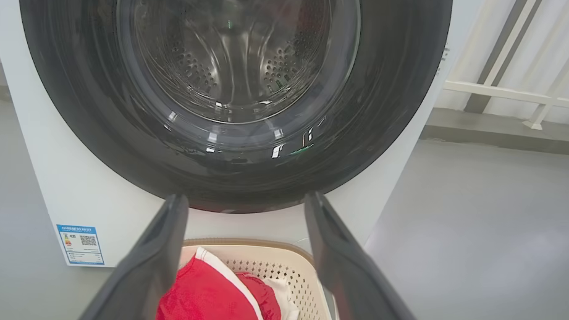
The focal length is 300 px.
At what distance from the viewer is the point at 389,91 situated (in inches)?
15.75

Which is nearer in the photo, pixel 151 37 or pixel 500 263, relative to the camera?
pixel 151 37

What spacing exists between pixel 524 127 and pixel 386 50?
1.643 metres

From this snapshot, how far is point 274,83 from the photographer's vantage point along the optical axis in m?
0.437

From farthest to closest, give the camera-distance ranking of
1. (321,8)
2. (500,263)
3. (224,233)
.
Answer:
1. (500,263)
2. (224,233)
3. (321,8)

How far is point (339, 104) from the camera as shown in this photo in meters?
0.417

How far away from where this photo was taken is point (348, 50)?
39.4 centimetres

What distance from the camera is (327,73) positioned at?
423mm

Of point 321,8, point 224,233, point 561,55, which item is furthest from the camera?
point 561,55

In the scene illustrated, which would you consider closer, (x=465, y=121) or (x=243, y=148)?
(x=243, y=148)

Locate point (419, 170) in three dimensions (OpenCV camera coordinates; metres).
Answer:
(0.501, 0.037, 1.188)

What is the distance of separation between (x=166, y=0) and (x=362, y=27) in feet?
0.810

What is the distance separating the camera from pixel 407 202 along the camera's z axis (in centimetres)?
99.6

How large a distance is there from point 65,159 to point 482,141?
1.677 m

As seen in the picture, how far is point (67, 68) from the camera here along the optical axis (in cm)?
32.1

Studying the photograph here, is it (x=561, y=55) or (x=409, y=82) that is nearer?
(x=409, y=82)

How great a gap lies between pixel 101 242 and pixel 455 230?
2.998ft

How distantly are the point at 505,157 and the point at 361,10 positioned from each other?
4.625 feet

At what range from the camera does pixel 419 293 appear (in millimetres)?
697

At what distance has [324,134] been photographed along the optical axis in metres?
0.435

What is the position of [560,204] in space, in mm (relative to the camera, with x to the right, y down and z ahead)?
(962, 156, 1140)

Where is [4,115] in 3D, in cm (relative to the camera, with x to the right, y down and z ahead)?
(-101.3, -16.1, 94.1)

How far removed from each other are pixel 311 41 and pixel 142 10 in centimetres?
22.1
